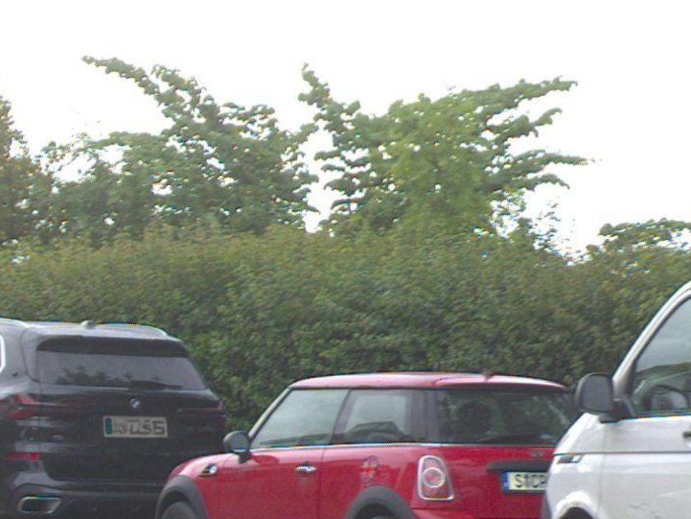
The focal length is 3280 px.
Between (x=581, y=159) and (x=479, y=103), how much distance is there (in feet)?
15.3

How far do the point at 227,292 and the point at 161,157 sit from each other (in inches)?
248

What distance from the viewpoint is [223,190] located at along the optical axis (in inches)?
1462

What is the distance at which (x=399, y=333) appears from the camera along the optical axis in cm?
2638

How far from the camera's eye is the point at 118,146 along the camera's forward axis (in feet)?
117

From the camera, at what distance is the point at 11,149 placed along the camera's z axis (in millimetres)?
36798

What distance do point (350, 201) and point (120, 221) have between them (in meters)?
2.64

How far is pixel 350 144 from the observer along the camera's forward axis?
128 ft

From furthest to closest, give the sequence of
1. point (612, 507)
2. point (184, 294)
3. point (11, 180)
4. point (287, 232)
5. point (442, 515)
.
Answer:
point (11, 180)
point (287, 232)
point (184, 294)
point (442, 515)
point (612, 507)

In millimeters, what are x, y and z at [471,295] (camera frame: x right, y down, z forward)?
(991, 286, 25928)

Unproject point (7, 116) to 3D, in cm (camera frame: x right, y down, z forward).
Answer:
(-376, -158, 3681)

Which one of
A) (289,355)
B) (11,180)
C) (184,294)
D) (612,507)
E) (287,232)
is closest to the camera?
(612,507)

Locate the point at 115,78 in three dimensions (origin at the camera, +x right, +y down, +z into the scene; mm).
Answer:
(-2639, -2073, 38005)

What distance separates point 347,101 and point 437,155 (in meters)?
5.85

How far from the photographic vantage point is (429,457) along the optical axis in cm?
1910

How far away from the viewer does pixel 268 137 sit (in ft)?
119

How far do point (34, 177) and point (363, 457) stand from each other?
17.4 m

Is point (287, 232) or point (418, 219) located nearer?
point (418, 219)

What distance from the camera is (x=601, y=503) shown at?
1577 cm

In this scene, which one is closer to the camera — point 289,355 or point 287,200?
point 289,355

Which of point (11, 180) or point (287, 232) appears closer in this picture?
point (287, 232)

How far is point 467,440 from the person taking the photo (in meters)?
18.7

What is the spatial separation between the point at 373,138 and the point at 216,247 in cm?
215
